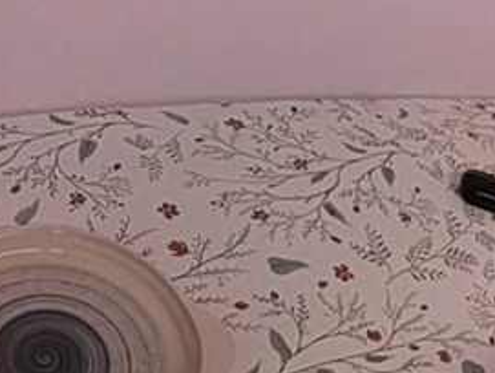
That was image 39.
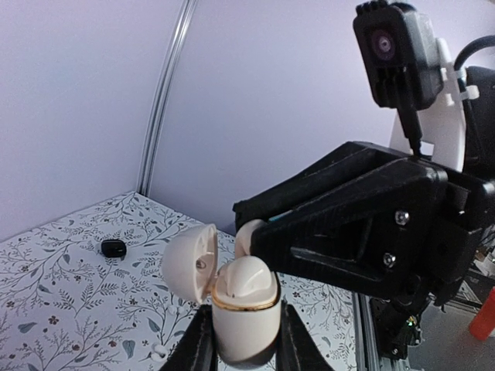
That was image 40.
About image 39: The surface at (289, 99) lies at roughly 65.2 centimetres from the camera.
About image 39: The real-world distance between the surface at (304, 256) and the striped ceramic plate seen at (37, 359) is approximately 21.9 centimetres.
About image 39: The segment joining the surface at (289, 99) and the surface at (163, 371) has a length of 37.0 centimetres.
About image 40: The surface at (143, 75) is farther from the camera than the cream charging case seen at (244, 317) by 57.9 centimetres.
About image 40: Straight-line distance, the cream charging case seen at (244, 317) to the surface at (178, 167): 75.5 centimetres.
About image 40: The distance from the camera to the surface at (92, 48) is 45.1 centimetres.
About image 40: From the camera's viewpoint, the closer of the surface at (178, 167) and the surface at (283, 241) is the surface at (283, 241).
